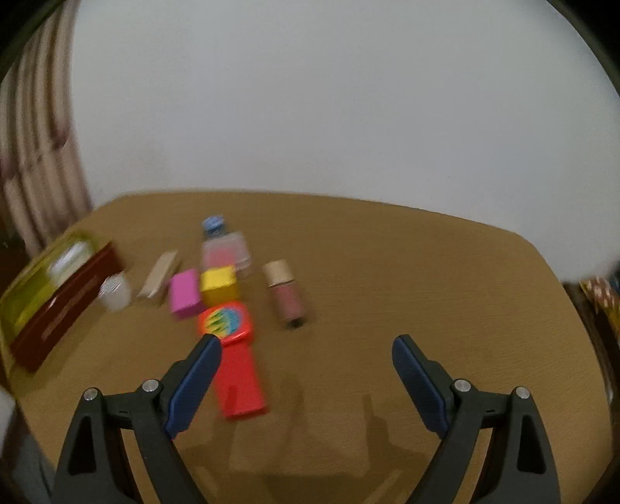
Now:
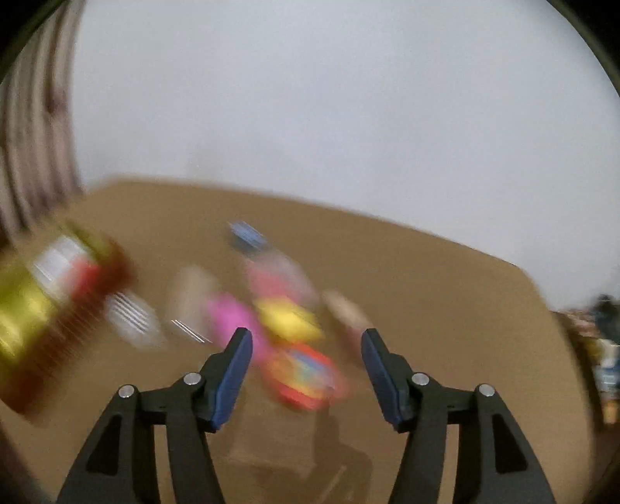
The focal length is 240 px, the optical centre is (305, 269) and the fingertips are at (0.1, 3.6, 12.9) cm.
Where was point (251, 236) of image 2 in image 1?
[219, 223]
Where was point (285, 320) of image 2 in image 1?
[218, 282]
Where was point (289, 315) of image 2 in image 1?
[220, 277]
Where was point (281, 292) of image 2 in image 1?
[225, 263]
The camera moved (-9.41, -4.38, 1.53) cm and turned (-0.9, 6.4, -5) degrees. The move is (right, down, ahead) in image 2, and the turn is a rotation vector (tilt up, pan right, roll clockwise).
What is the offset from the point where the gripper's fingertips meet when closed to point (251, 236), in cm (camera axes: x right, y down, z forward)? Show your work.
In image 1: (219, 223)
Lens distortion: too large to triangulate
Estimated depth ≈ 32.1 cm
Right of the camera ≈ -7.4 cm
Down from the camera ≈ -4.4 cm
From the fingertips = (right, down, depth) − fingertips = (-7.4, -4.4, 32.1) − (0.1, 3.6, 12.9) = (-7.5, -8.0, 19.2) cm
Between the fingers? no
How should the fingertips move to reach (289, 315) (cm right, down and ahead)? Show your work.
In image 1: (220, 277)
Lens distortion: small
Corrected for the turn = (220, 277) rotated by (0.9, -6.4, 5) degrees = (188, 265)
Parallax in x = 188 − 289 = -101 px
Pixels from centre = 188 − 305 = -117 px
Depth = (focal length × move right − pixels from centre × move ahead) / parallax = (240 × (-9.41) − (-117) × 1.53) / (-101) = (-2258.4 − (-179.01)) / (-101) = -2079.39 / (-101) = 20.6 cm
Right of the camera = (x − centre x) × depth / focal length = (289 − 305) × 20.6 / 240 = -1.4 cm
Down from the camera = (y − centre y) × depth / focal length = (315 − 269) × 20.6 / 240 = 3.9 cm
From the fingertips = (right, down, depth) − fingertips = (-1.4, 3.9, 20.6) − (0.1, 3.6, 12.9) = (-1.5, 0.3, 7.7) cm
Between the fingers? no
